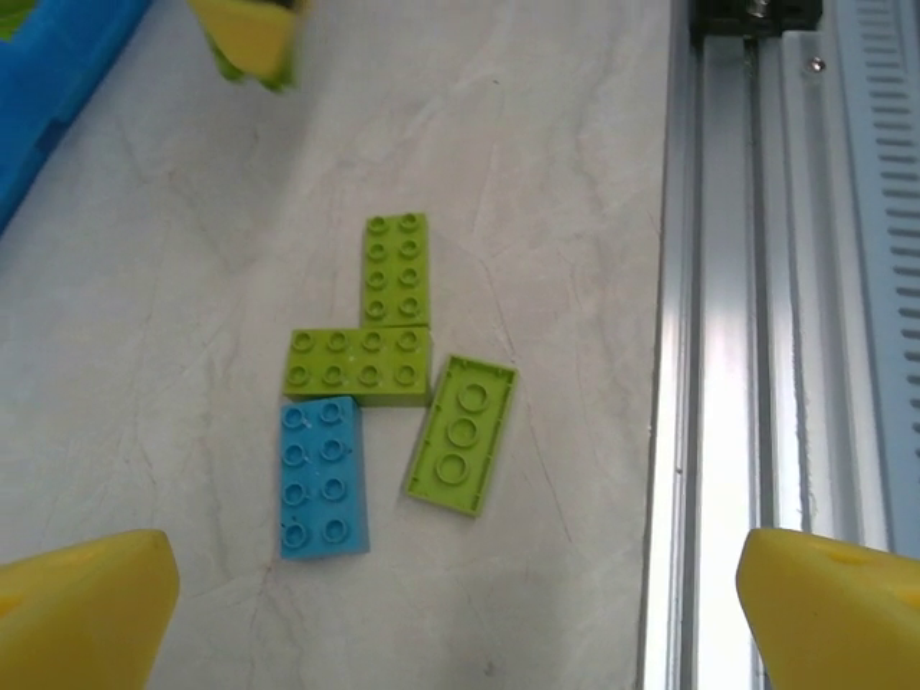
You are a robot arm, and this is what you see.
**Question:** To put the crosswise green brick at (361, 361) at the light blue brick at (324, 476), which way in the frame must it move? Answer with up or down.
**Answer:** down

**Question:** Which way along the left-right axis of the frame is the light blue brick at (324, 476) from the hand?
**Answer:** left

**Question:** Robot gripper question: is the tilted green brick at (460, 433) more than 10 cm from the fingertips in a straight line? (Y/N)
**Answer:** Y

